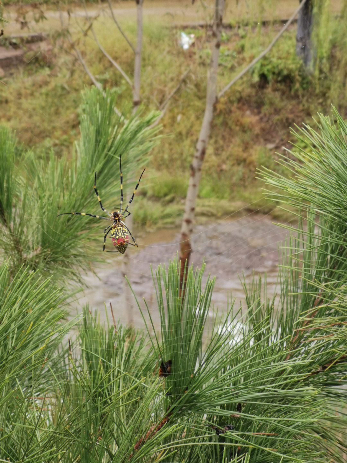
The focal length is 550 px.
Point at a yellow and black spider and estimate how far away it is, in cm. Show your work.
Position in the image: (116, 220)
Opposite edges: (120, 156), (120, 253)
Apparent size = 253 − 156 = 97 px
Real size ≈ 7.0 cm
Distance from the camera = focal length × real size / apparent size = 550 × 7.0 / 97 = 39.7 cm
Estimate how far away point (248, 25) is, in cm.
47.4
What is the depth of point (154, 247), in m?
0.447
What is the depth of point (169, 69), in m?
0.511
